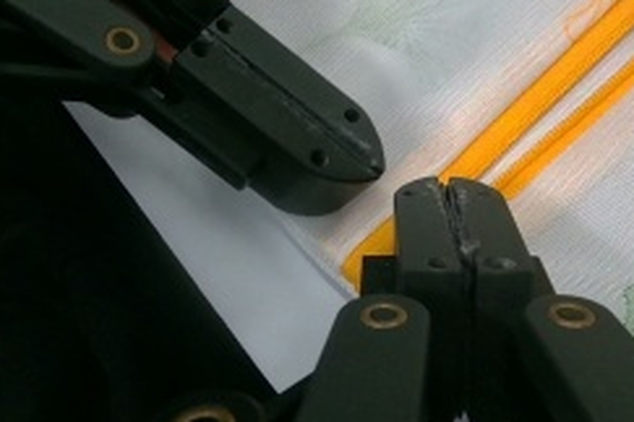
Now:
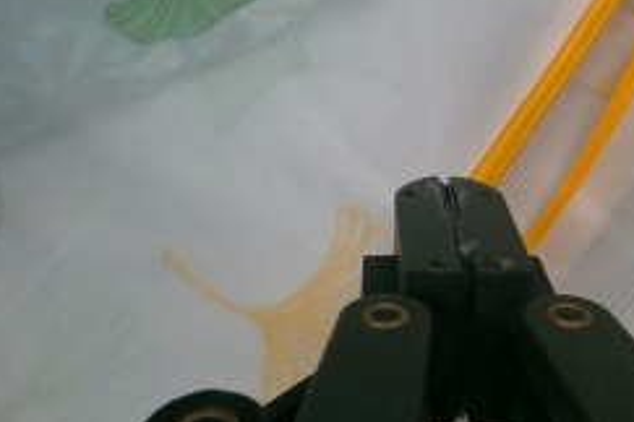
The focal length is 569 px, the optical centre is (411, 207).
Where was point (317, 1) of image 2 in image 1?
out of view
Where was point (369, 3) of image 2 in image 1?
out of view
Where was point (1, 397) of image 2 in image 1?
[320, 30]
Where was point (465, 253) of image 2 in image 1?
on the gripper
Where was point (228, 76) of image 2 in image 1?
out of view
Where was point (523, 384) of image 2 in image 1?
on the gripper
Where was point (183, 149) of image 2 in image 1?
out of view
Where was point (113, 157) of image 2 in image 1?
out of view
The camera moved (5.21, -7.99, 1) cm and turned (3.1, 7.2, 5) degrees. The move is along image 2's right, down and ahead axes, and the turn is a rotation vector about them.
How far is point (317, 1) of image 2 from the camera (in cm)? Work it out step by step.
Match in image 1: out of view, so can't triangulate
Depth ~ 16.4 cm
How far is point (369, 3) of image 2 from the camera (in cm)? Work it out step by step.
Match in image 1: out of view, so can't triangulate
Depth ~ 16.1 cm
